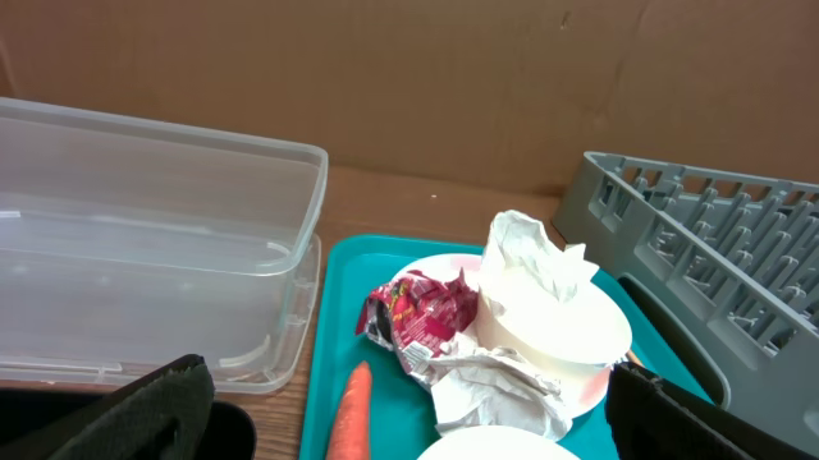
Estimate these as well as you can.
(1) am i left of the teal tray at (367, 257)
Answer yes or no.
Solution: No
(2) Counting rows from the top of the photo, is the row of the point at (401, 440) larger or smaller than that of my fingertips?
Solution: The row number is larger for the point at (401, 440).
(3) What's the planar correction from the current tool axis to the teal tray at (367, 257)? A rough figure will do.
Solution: Move the gripper 2 in left and 5 in down.
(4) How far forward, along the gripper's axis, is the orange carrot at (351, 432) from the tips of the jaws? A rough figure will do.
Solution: Around 3 in forward.
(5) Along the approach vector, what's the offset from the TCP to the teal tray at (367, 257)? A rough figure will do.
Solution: Roughly 12 in ahead of the tips.
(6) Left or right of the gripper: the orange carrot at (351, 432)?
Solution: Easy: left.
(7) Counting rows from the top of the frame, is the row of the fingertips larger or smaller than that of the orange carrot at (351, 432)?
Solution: The row number is smaller for the fingertips.
